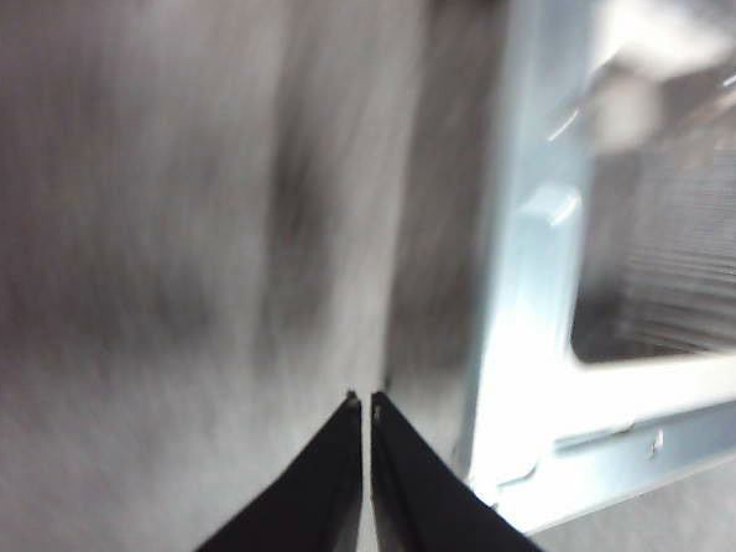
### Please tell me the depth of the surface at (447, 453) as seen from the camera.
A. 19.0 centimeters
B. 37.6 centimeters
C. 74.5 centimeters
A.

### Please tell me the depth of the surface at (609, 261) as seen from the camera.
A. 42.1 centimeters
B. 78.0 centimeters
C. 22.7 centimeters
C.

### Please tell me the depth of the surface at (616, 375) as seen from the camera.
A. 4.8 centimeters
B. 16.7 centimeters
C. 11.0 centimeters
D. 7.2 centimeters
B.

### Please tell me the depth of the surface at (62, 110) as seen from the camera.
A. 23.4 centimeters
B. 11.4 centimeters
B.

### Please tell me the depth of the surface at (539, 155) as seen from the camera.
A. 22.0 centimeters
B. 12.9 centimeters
B.

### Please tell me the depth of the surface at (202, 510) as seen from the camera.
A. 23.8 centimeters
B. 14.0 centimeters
B.

